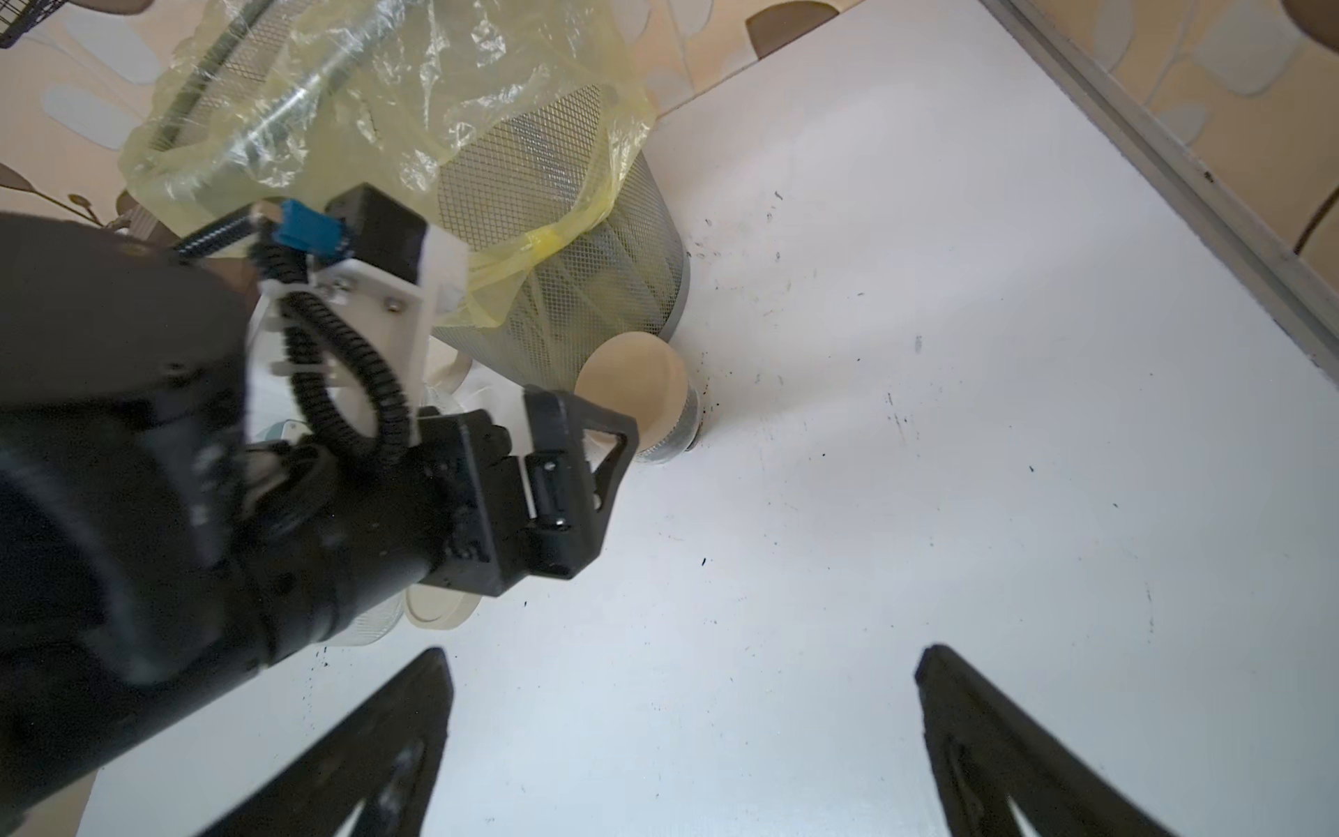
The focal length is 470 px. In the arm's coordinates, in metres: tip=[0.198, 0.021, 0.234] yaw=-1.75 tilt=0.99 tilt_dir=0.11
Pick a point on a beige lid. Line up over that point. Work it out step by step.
Beige lid: at (644, 370)
Where the gripper would land: (833, 671)
Offset right in the image ≈ -0.097 m
Offset up in the image ≈ 0.177 m
Image right, in the arm's axes = (cos(yaw), sin(yaw)) = (cos(-1.75), sin(-1.75)) = (-0.178, -0.984)
Image up, in the arm's axes = (-sin(yaw), cos(yaw)) = (0.984, -0.178)
Move = offset right * image right + offset up * image up = -0.097 * (-0.178, -0.984) + 0.177 * (0.984, -0.178) = (0.191, 0.064) m
Goal = tip + move = (0.198, 0.021) + (0.191, 0.064) = (0.389, 0.085) m
Distance to move = sqrt(0.191^2 + 0.064^2) = 0.201 m
Lined up before moving (within 0.02 m)? 0.201 >= 0.02, so no
